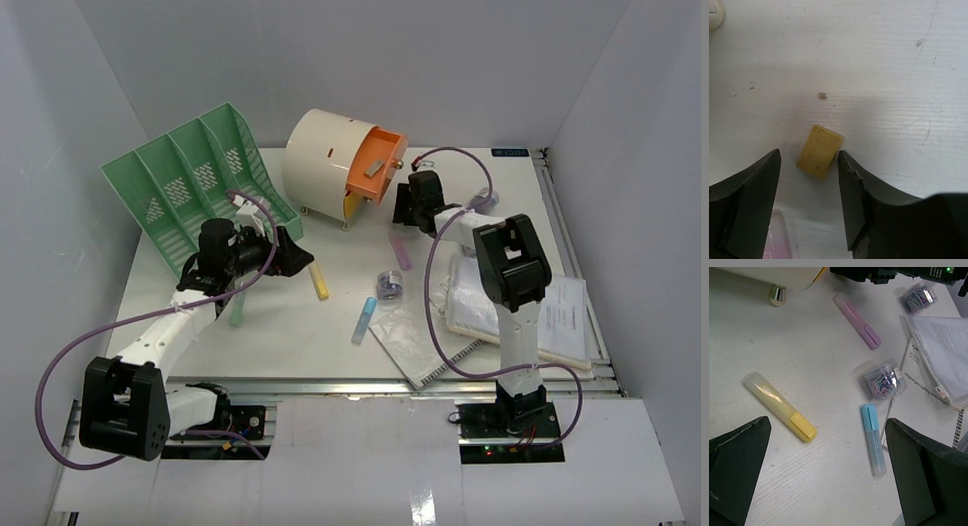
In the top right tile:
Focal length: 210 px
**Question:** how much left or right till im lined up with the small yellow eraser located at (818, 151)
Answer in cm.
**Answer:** right: 0.7 cm

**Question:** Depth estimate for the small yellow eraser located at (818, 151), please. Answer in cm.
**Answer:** ~15.0 cm

